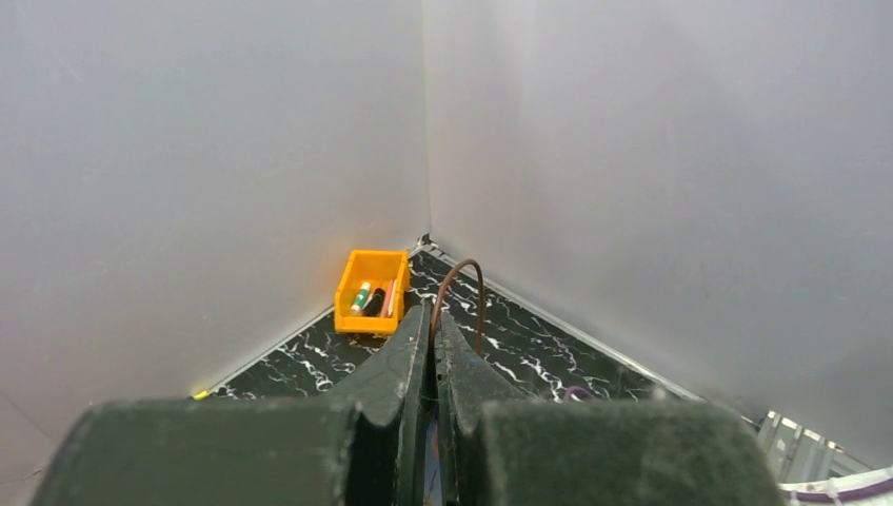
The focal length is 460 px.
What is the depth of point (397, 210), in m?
1.002
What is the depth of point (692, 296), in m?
0.699
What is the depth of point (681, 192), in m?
0.630
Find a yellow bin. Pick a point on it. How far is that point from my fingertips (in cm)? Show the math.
Where the fingertips would meet: at (431, 311), depth ≈ 14.9 cm
Yellow bin: at (376, 268), depth ≈ 96.8 cm
Ahead = object depth - fingertip depth = 96.8 - 14.9 = 81.9 cm
Right of the fingertips ≈ -12.9 cm
Down from the fingertips ≈ 0.5 cm
Straight-line distance = √(ahead² + right² + down²) = √(81.9² + (-12.9)² + 0.5²) = 82.9 cm
